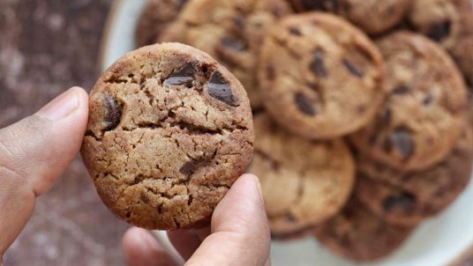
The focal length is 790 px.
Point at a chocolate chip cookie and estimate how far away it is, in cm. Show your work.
Pixel: (166, 136)
Opposite edges: (150, 228), (183, 45)
Size in the image = √((183 - 150)² + (228 - 45)²) = 186 px
Real size ≈ 5.7 cm
Depth = focal length · real size / size in the image = 790 · 5.7 / 186 = 24.2 cm
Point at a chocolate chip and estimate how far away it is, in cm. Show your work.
Pixel: (112, 113)
Opposite edges: (111, 97), (111, 129)
Size in the image = 129 - 97 = 32 px
Real size ≈ 1.0 cm
Depth = focal length · real size / size in the image = 790 · 1.0 / 32 = 24.7 cm
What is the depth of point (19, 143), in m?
0.240
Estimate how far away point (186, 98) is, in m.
0.239
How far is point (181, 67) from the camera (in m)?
0.239
